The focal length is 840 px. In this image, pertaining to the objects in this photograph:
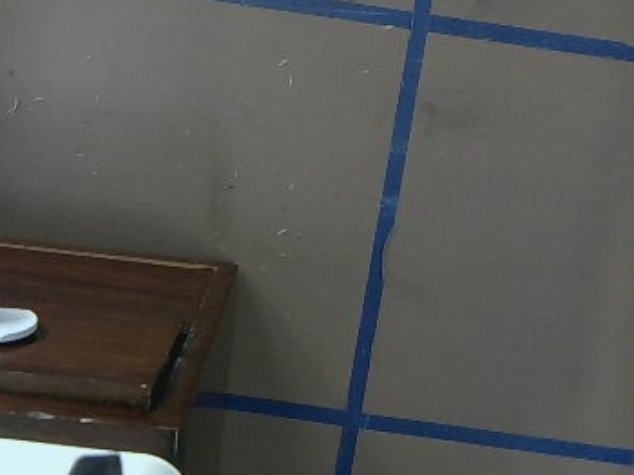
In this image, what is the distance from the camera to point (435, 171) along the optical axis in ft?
1.583

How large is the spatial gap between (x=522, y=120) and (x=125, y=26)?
0.756 feet

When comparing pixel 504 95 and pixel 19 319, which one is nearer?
pixel 19 319

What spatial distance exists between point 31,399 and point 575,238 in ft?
1.051

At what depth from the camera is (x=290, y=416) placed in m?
0.516

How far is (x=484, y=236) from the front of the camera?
491 mm

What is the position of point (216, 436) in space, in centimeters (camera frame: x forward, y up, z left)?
(51.7, -11.9, 6.0)

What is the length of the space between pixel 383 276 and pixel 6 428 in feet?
0.836

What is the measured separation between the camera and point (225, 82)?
470 mm

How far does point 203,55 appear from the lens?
467 mm

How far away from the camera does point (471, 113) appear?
47.5 cm

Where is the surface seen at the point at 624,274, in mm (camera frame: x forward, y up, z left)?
(497, -21, -180)

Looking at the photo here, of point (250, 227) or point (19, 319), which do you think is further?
point (250, 227)

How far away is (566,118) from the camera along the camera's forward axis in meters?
0.476

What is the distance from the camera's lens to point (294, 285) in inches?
19.58

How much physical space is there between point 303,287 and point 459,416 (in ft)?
0.402

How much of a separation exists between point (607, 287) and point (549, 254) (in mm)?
40

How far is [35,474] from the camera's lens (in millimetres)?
289

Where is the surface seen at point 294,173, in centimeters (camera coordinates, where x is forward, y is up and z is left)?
(48.2, 3.7, 1.3)

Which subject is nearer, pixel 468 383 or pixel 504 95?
pixel 504 95

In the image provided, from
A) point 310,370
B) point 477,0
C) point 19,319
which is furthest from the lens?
point 310,370

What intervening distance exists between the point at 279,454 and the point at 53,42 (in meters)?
0.276

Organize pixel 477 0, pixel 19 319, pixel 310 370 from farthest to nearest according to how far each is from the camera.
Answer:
1. pixel 310 370
2. pixel 477 0
3. pixel 19 319
